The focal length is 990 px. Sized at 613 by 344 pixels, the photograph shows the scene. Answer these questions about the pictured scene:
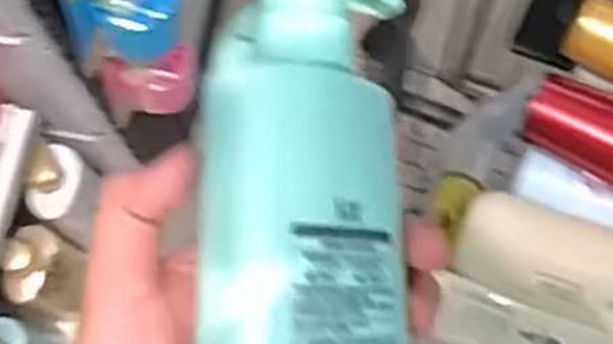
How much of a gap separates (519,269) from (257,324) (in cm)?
51.7

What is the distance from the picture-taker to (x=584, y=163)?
824mm

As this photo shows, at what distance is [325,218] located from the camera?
0.317 m

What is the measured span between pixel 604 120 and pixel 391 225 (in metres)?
0.524

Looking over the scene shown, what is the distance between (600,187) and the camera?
828 mm

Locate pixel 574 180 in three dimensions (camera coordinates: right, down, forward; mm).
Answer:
(229, 7, 832)

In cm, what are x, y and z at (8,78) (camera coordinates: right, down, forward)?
(-31.5, -10.0, 105.7)

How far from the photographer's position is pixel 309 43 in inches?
13.41

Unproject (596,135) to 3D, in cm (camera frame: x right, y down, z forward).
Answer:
(23.8, -3.0, 79.9)

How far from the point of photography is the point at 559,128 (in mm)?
821

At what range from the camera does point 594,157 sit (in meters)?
0.825

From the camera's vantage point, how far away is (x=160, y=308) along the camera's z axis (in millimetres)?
323

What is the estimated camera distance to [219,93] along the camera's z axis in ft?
1.080

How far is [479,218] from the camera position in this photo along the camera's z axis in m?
0.812

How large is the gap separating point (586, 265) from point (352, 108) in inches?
20.50

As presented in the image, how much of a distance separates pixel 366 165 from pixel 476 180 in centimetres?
66.9
